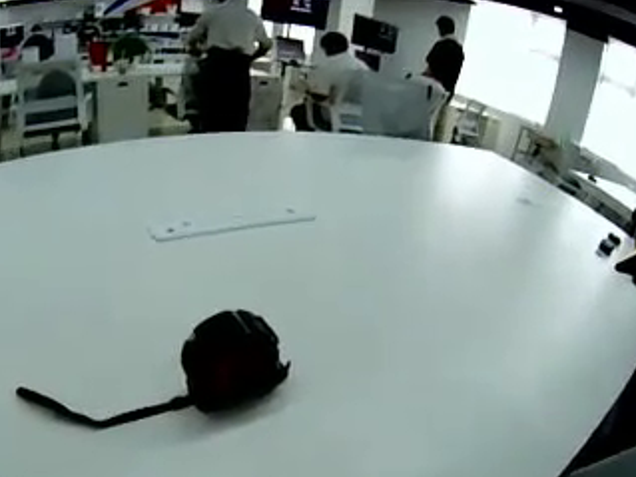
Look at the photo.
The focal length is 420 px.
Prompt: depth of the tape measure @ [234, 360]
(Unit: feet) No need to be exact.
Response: 1 foot

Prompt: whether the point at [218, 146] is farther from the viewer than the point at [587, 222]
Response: Nope

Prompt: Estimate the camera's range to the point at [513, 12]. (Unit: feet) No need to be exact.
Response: 17 feet

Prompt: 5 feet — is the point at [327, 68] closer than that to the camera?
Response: Nope

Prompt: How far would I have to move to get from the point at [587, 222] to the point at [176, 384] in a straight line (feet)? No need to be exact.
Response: 5 feet

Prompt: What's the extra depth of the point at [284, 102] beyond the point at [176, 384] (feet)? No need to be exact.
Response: 12 feet

